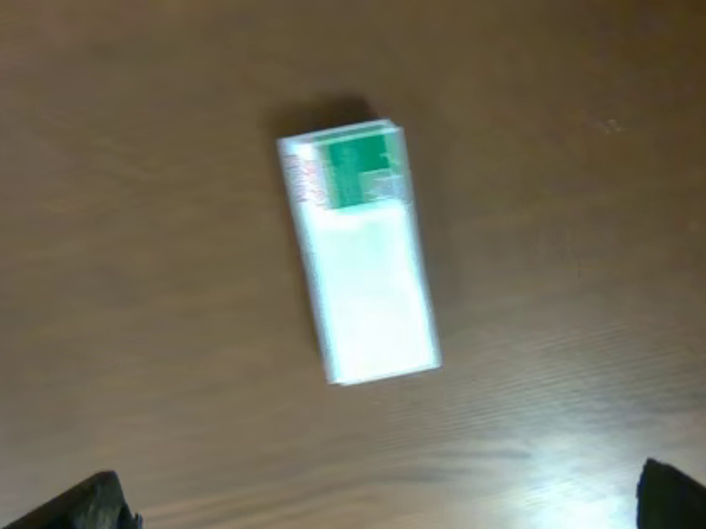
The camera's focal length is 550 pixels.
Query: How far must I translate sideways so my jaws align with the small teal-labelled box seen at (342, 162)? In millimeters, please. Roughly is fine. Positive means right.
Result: -9
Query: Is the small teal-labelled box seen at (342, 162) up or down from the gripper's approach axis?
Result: up
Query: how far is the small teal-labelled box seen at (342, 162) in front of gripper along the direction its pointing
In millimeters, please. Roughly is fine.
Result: 188
